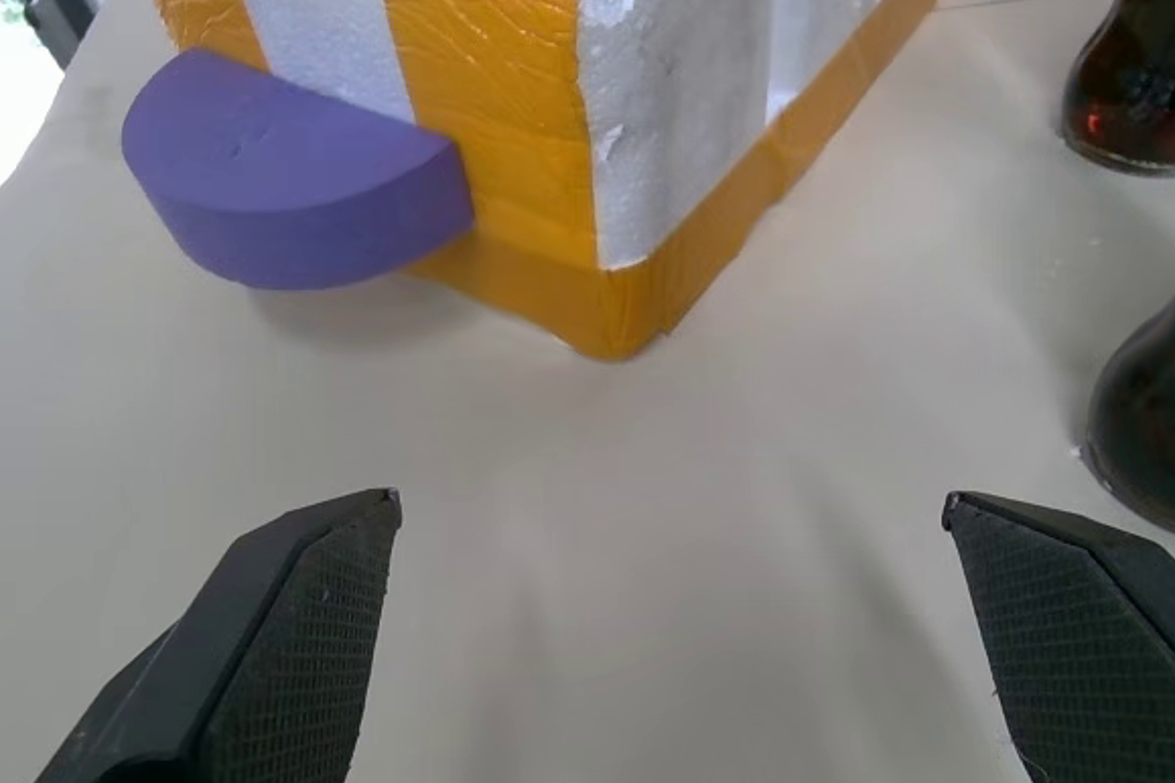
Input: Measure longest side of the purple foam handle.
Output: 9.0 cm or so.
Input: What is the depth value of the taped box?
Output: The camera is 17.8 cm from the taped box.
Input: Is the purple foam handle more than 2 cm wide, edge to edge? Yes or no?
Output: Yes.
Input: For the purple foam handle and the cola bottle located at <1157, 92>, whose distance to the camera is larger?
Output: I'd go with the cola bottle.
